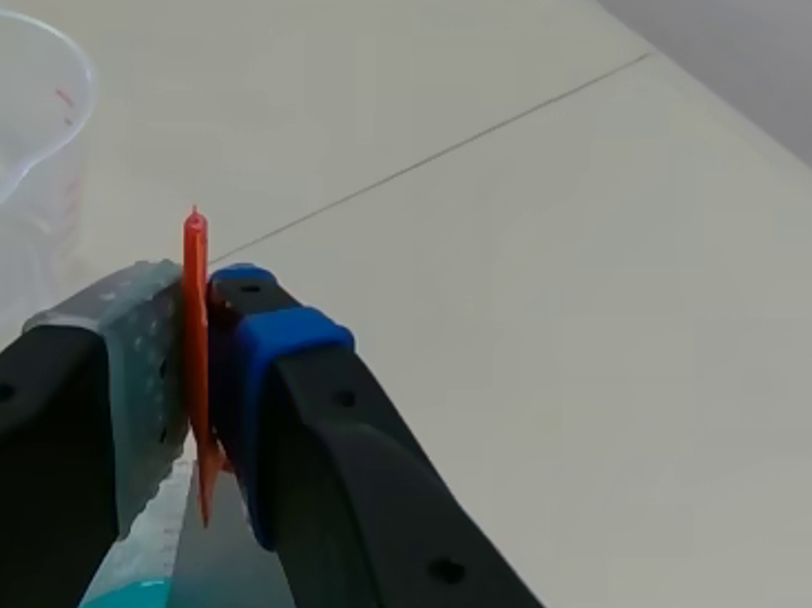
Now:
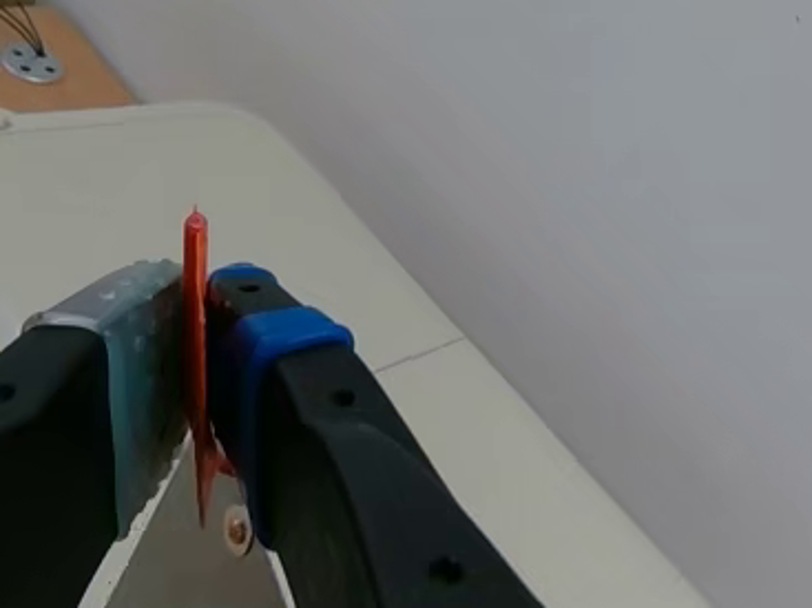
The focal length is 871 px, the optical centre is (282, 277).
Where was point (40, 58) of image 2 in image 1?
out of view
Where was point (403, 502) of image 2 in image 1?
on the gripper
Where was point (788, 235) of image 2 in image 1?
out of view
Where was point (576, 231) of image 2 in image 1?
out of view
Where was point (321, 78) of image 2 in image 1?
out of view
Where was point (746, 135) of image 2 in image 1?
out of view
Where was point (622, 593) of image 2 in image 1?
out of view
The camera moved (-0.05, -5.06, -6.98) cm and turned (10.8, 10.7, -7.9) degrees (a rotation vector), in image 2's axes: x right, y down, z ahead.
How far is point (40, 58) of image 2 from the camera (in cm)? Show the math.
In image 1: out of view, so can't triangulate
Depth by eye ≈ 103.1 cm
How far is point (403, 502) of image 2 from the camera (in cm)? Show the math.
In image 1: it moves with the camera, so can't triangulate
Depth by eye ≈ 7.1 cm
